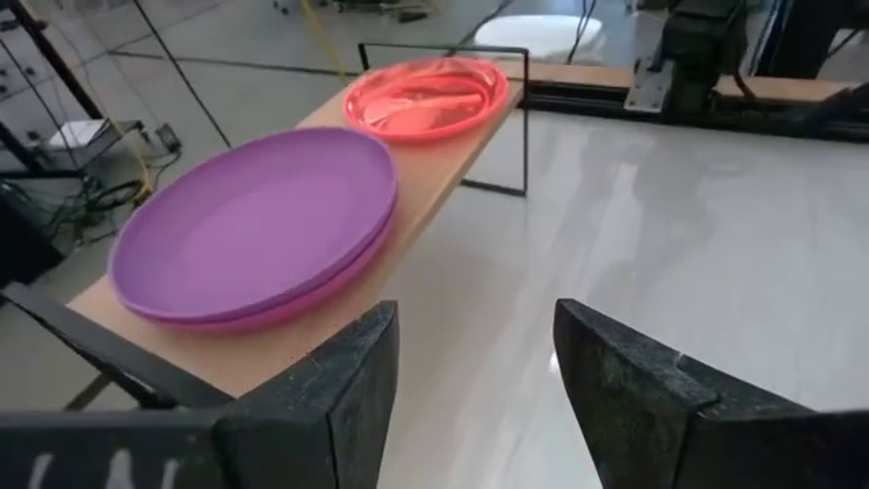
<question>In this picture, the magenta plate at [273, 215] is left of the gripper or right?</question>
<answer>For the magenta plate at [273, 215], it's left.</answer>
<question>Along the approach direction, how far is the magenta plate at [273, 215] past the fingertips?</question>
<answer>Approximately 22.3cm.</answer>
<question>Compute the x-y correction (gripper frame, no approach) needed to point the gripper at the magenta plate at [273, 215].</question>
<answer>Go 13.5cm to the left and 3.4cm down.</answer>
